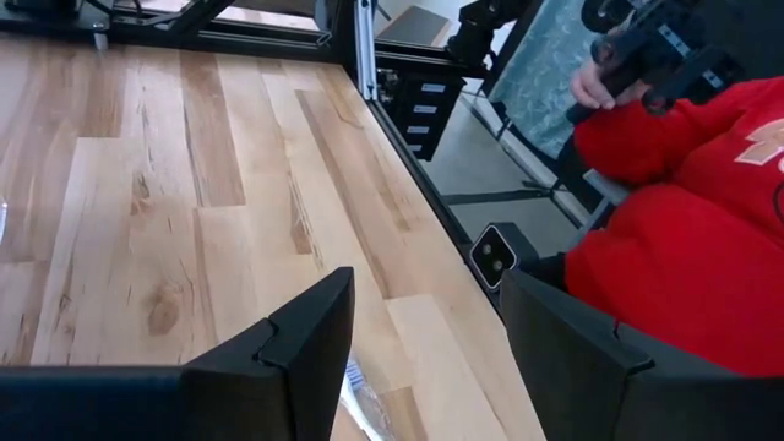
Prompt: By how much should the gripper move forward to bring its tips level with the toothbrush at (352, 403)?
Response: 10.1 cm.

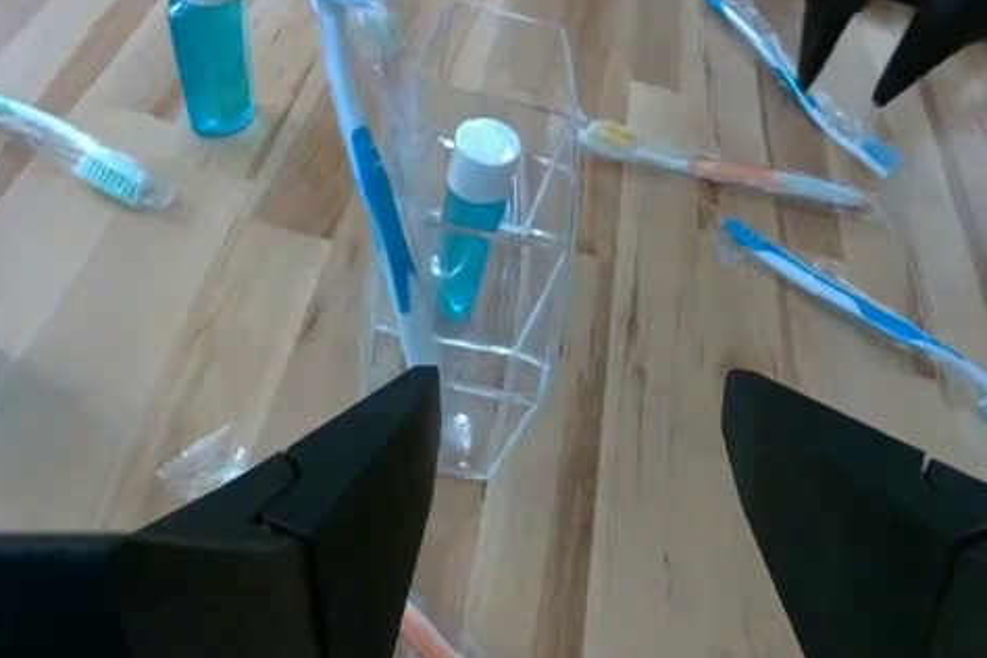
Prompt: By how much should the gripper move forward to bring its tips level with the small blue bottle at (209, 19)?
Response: 19.8 cm.

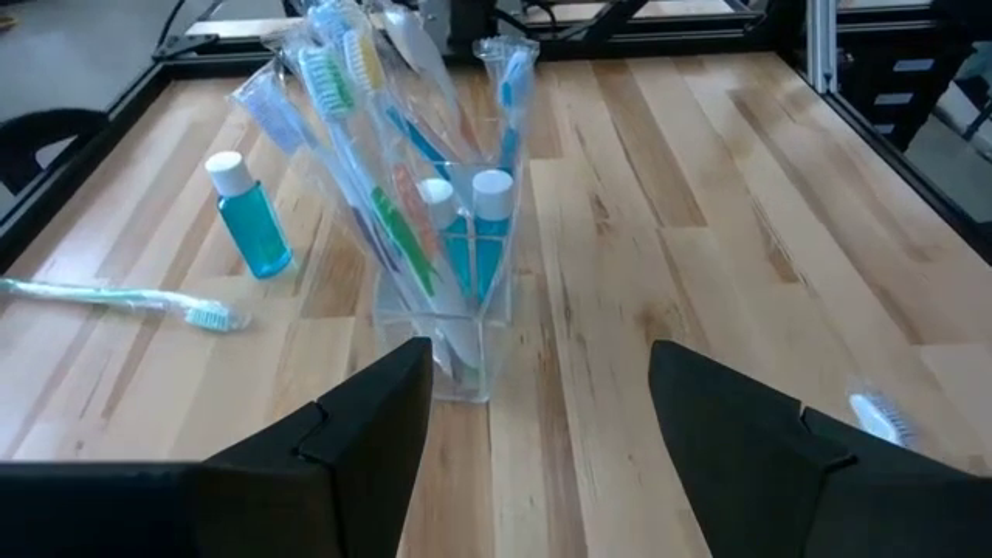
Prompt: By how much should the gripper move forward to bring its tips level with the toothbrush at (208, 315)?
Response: 20.5 cm.

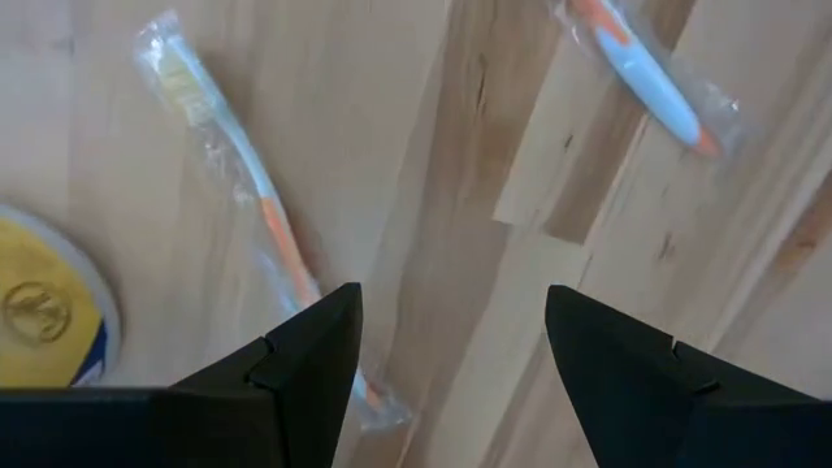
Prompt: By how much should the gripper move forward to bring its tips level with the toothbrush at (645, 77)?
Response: 8.2 cm.

